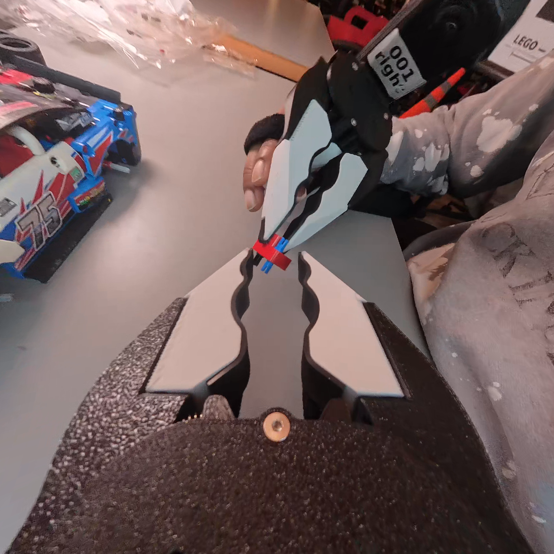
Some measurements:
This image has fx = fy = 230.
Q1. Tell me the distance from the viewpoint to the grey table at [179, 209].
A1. 23.6 centimetres

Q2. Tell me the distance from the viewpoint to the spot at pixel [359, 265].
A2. 26.5 centimetres

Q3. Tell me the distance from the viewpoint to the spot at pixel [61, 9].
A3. 32.7 centimetres

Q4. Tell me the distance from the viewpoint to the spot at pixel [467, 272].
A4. 22.1 centimetres

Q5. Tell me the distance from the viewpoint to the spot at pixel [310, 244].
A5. 26.1 centimetres

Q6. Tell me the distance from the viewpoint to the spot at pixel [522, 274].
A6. 18.1 centimetres

